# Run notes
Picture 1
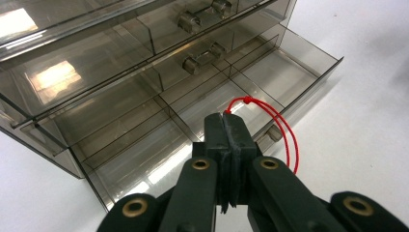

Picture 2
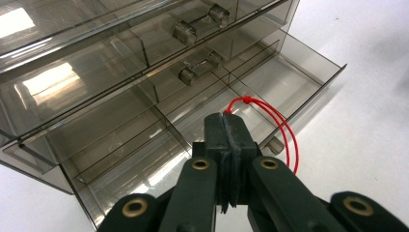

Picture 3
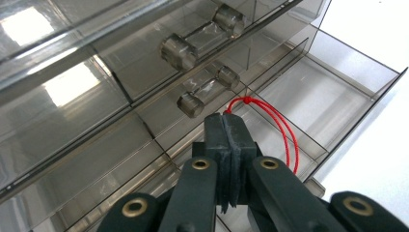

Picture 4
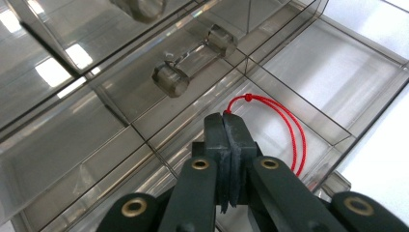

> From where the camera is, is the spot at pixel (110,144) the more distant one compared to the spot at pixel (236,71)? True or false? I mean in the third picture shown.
false
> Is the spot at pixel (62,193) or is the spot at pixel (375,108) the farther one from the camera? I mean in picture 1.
spot at pixel (375,108)
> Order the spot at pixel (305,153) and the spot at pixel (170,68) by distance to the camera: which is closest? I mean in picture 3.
spot at pixel (170,68)
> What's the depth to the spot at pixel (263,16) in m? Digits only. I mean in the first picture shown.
0.180
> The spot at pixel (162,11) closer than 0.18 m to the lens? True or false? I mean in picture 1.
true
